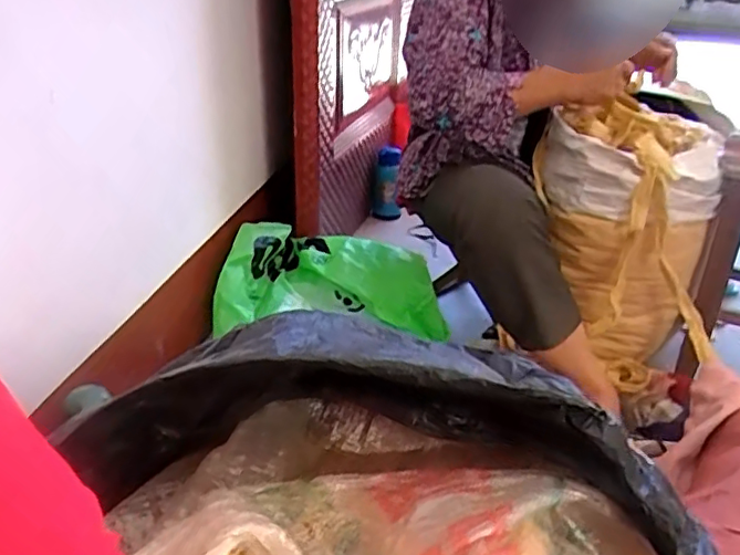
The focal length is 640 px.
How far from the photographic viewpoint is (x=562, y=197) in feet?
3.447

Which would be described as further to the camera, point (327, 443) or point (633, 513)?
point (327, 443)

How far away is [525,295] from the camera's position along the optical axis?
917 mm

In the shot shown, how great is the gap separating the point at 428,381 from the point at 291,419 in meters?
0.183

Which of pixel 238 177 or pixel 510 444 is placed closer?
pixel 510 444

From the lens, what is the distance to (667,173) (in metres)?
0.983

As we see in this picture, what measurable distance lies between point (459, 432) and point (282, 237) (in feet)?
3.049

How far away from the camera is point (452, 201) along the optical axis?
3.386 ft

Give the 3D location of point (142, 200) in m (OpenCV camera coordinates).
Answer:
(-0.442, -0.149, 1.243)

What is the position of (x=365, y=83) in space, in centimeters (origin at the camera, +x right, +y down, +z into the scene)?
(-1.1, -49.1, 161.9)

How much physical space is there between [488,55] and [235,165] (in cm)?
64.7

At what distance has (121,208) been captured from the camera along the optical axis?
4.101 feet

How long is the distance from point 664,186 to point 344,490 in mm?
757

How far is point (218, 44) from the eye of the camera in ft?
4.427

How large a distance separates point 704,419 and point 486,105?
0.547 m

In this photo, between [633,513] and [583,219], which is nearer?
[633,513]

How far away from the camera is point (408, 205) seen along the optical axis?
1.204 meters

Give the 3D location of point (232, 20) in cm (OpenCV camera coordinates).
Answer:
(-28.6, -53.6, 133.6)

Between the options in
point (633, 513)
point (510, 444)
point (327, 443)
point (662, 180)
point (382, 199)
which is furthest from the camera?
point (382, 199)

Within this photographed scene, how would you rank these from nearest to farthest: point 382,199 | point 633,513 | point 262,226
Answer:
point 633,513 < point 262,226 < point 382,199

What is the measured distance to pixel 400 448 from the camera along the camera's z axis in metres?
0.564

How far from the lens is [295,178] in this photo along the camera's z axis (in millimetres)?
1447

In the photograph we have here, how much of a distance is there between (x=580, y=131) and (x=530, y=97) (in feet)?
0.565
